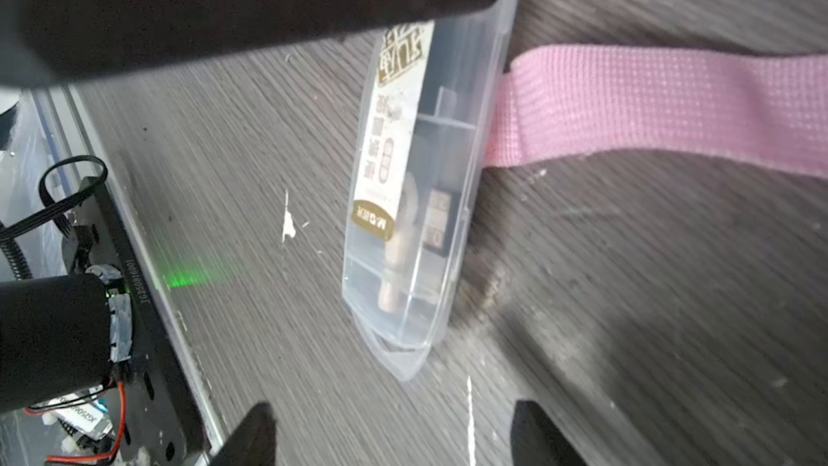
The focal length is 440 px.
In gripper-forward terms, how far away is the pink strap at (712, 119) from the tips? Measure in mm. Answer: about 26 mm
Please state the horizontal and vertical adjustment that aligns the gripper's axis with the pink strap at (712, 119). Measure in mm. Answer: 68 mm right, then 55 mm up
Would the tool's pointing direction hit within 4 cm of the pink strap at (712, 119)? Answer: no
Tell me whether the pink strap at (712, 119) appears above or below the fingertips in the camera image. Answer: above
